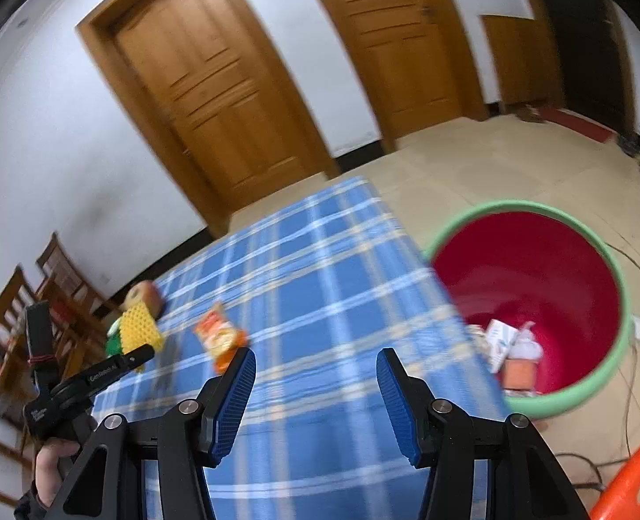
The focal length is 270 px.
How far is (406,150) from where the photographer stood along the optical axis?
1.70 meters

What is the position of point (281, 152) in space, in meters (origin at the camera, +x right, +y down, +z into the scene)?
(-0.269, -0.770, 1.832)

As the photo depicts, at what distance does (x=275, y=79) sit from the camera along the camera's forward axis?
1485 mm

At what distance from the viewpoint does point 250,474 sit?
0.516ft

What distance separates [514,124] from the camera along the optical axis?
1.47 meters

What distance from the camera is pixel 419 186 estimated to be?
133.5 cm

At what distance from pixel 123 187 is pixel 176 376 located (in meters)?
1.79

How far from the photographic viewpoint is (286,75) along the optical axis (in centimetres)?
132.8

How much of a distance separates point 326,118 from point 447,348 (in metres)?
1.66

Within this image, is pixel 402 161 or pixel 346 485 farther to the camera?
pixel 402 161

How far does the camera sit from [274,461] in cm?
16.2

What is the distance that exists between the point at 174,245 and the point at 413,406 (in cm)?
209.2

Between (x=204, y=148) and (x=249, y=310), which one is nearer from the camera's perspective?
(x=249, y=310)

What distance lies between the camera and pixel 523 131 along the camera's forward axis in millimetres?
1364

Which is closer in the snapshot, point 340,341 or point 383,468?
point 383,468

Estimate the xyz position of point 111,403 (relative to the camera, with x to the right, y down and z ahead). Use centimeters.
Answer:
(-32.0, 21.0, 28.0)

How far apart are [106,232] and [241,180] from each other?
1136mm
